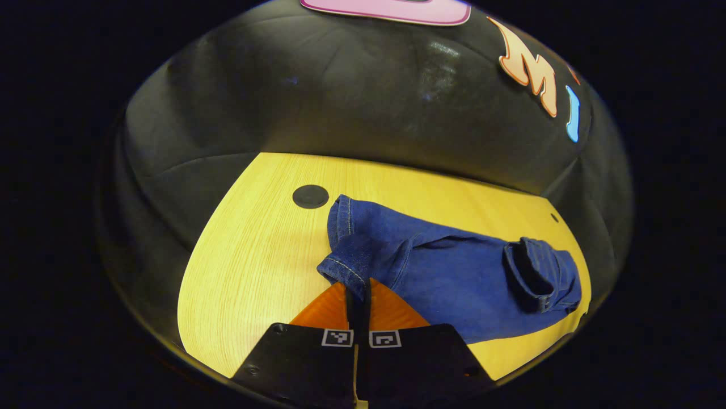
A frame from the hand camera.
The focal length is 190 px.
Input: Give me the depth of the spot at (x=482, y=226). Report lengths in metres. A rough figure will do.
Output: about 0.29 m
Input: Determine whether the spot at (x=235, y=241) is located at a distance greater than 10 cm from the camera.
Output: yes
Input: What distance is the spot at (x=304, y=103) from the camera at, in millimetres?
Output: about 236 mm
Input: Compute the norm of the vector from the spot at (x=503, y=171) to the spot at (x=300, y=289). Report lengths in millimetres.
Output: about 544 mm
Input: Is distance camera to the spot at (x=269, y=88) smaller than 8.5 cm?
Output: no
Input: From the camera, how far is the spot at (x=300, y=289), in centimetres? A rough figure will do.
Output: about 16 cm
